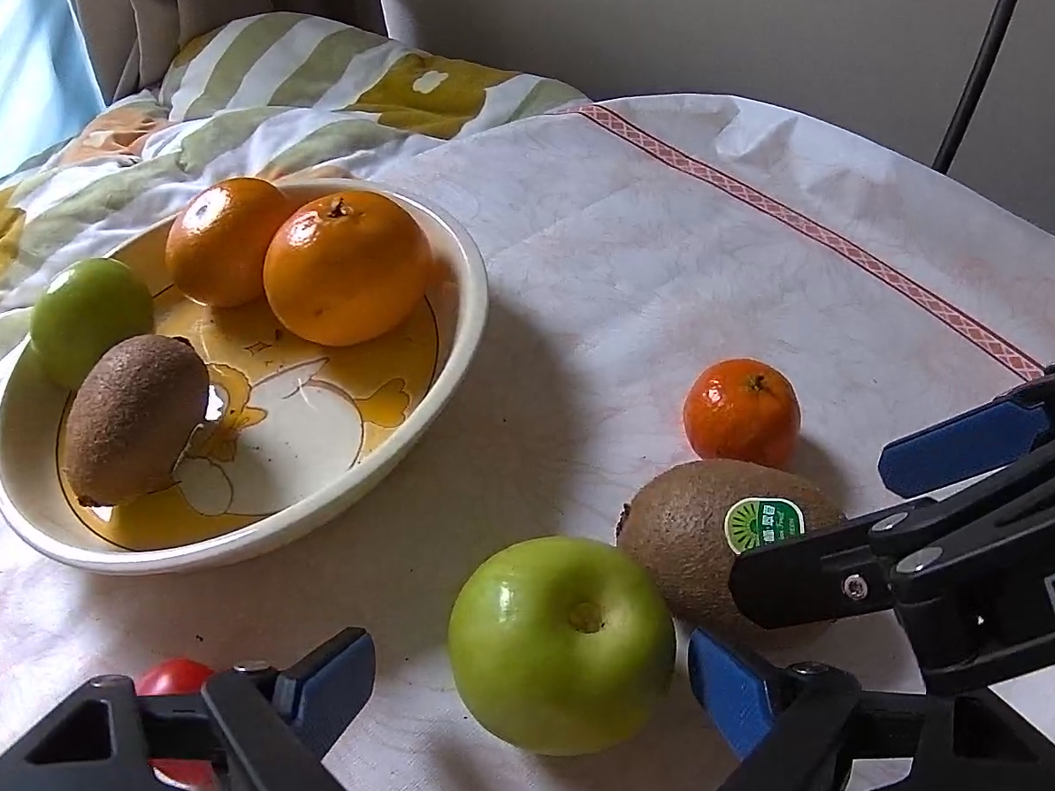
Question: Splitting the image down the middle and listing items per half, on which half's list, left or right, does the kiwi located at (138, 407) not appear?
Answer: right

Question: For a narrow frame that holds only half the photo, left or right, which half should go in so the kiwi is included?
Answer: left

